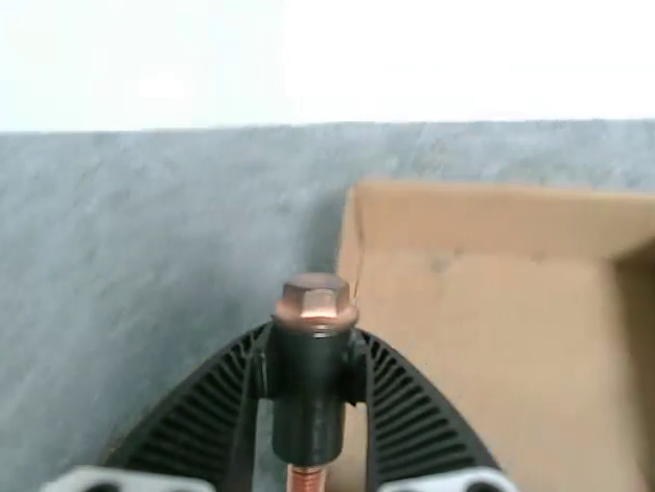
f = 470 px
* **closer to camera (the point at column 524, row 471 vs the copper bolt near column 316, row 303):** copper bolt near column 316, row 303
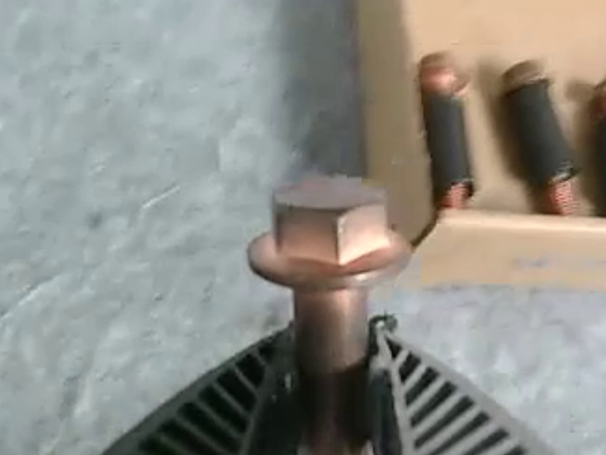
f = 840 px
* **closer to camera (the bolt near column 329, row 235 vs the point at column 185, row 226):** bolt near column 329, row 235
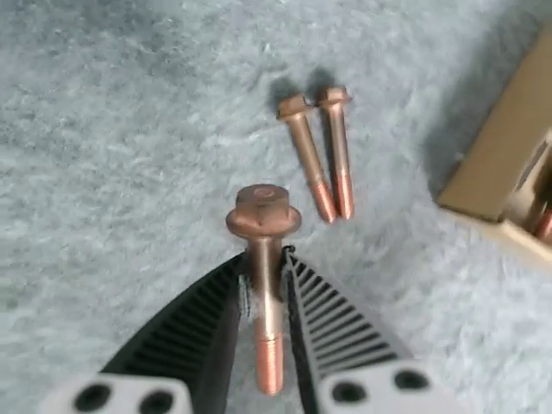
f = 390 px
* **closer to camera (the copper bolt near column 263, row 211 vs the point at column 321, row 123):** copper bolt near column 263, row 211
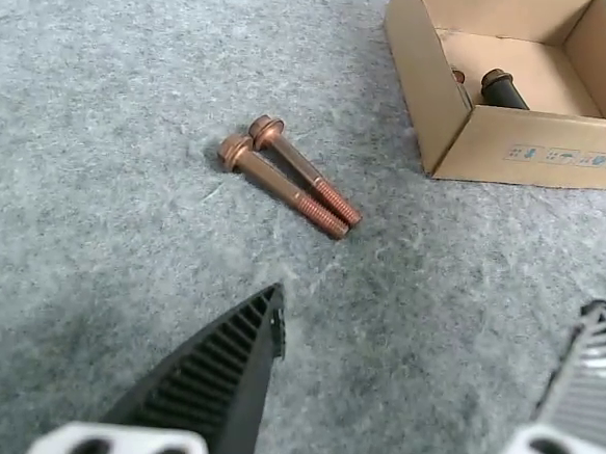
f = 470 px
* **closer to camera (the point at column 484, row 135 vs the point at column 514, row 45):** point at column 484, row 135
